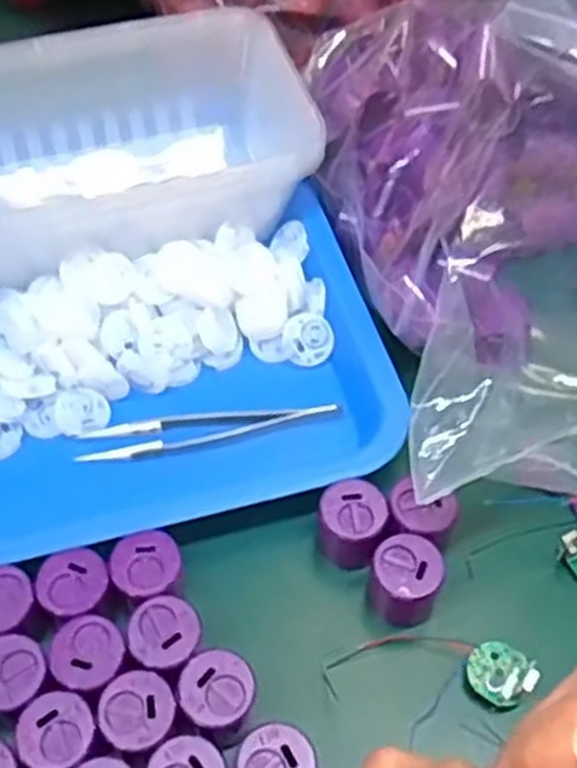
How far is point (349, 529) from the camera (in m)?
0.373
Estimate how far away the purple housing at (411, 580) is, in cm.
37.3
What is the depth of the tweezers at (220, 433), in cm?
42.6
